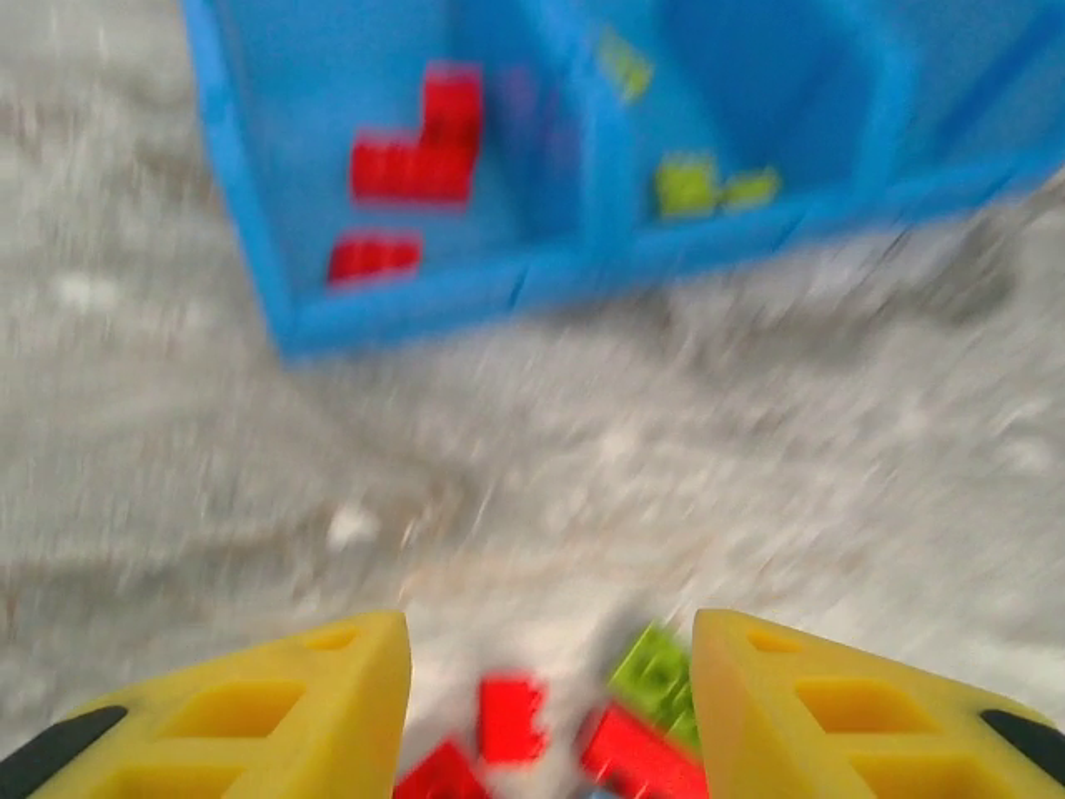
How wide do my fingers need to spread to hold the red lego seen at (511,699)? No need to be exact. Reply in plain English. Around 0.02 m, I'd say.
